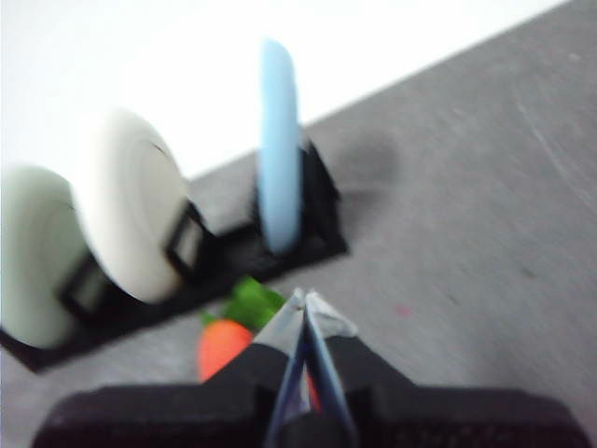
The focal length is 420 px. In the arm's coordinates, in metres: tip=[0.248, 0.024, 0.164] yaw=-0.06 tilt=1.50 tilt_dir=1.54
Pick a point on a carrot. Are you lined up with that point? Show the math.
Carrot: pixel (224, 344)
Where the gripper would land if it went straight down: below the picture
Error right in the picture: about -0.113 m
Error up in the picture: about 0.139 m
Picture right, in the arm's axes = (cos(yaw), sin(yaw)) = (cos(-0.06), sin(-0.06)) = (0.998, -0.060)
Picture up, in the arm's axes = (-sin(yaw), cos(yaw)) = (0.060, 0.998)
Move = error right * picture right + error up * picture up = -0.113 * (0.998, -0.060) + 0.139 * (0.060, 0.998) = (-0.104, 0.146) m
Target = tip + move = (0.248, 0.024) + (-0.104, 0.146) = (0.144, 0.170) m
Distance to move = sqrt((-0.104)^2 + 0.146^2) = 0.179 m
Lined up (within 0.02 m)? 0.179 >= 0.02, so no
